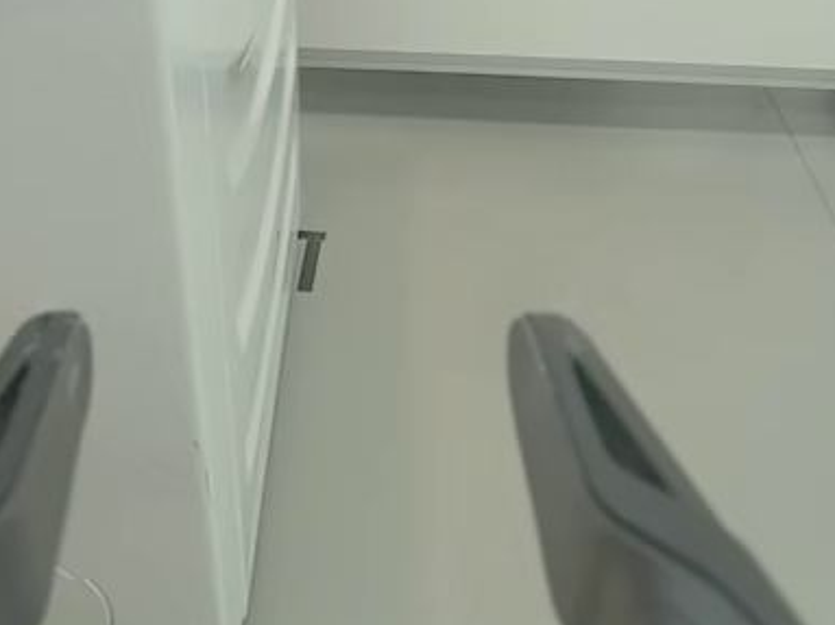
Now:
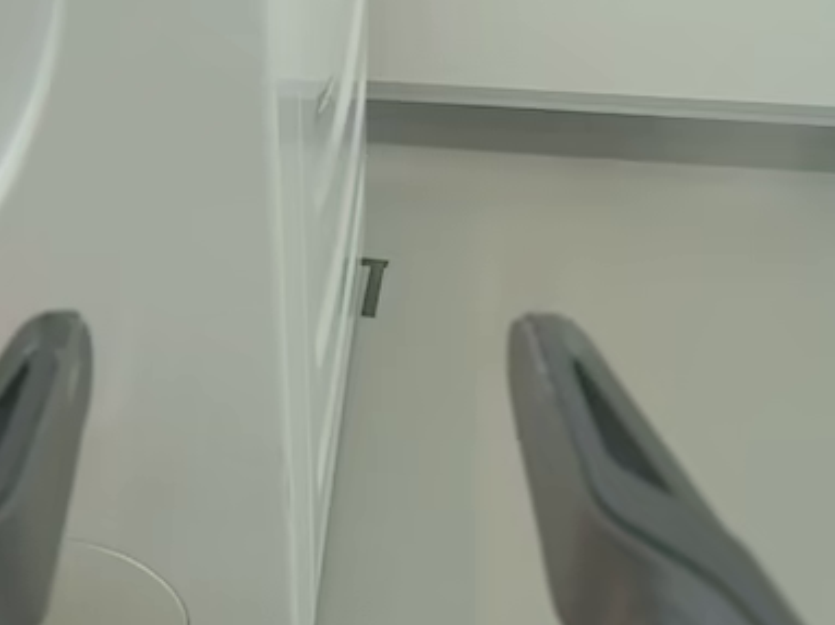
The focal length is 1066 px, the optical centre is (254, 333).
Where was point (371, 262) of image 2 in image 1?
[308, 234]
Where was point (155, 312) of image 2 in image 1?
[55, 296]
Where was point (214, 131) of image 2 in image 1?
[104, 102]
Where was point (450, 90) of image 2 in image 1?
[385, 57]
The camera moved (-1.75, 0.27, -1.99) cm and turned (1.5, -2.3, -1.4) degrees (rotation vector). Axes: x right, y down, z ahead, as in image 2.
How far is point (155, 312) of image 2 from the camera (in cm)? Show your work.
Match in image 1: (55, 296)
Lens distortion: small
With the camera's turn undone = (55, 296) rotated by (-1.5, 2.3, 1.4) degrees = (100, 320)
Shift in x = 100 - 155 = -55 px
Pixels from centre = 100 - 254 = -154 px
Depth = (focal length · move right - pixels from centre · move ahead) / shift = (1066 · (-1.75) - (-154) · (-1.99)) / (-55) = (-1865.5 - 306.46) / (-55) = -2171.96 / (-55) = 39.5 cm
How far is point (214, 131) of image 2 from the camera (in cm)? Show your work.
Match in image 1: (104, 102)
Lens distortion: small
With the camera's turn undone = (104, 102) rotated by (-1.5, 2.3, 1.4) degrees = (153, 129)
Shift in x = 153 - 214 = -61 px
Pixels from centre = 153 - 254 = -101 px
Depth = (focal length · move right - pixels from centre · move ahead) / shift = (1066 · (-1.75) - (-101) · (-1.99)) / (-61) = (-1865.5 - 200.99) / (-61) = -2066.49 / (-61) = 33.9 cm
